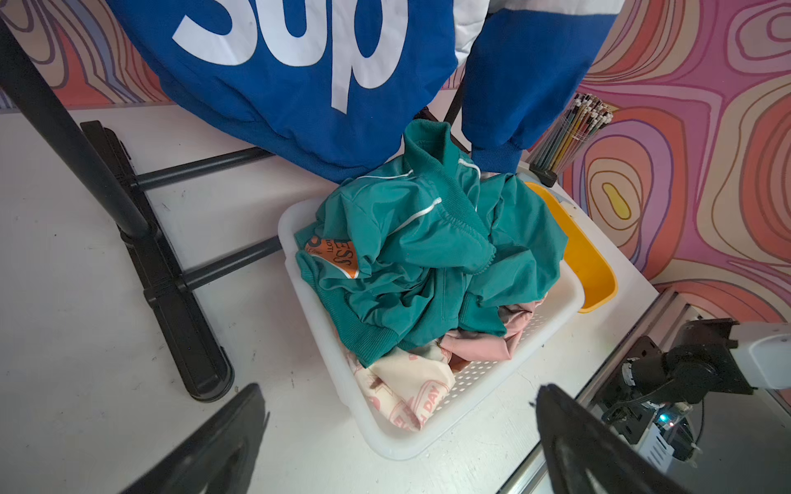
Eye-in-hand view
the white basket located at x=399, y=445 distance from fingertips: 166 mm
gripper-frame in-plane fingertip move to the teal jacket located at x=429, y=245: 30 mm right, 29 mm down
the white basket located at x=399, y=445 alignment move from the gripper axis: 2 mm right, 151 mm down
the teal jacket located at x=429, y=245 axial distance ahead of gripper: 164 mm
